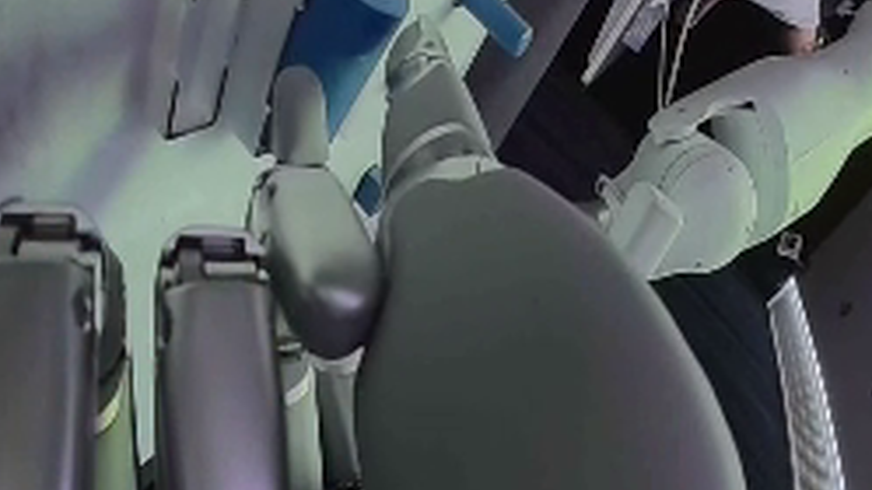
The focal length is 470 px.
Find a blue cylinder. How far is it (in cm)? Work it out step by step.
Position in the image: (355, 5)
Opposite edges: (301, 13), (377, 57)
Apparent size = √((377 - 301)² + (57 - 13)²) = 88 px
True size ≈ 2.4 cm
Depth = focal length × true size / apparent size = 470 × 2.4 / 88 = 12.8 cm
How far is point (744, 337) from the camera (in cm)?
190.4
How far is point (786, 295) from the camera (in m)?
2.186
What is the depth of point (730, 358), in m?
1.741
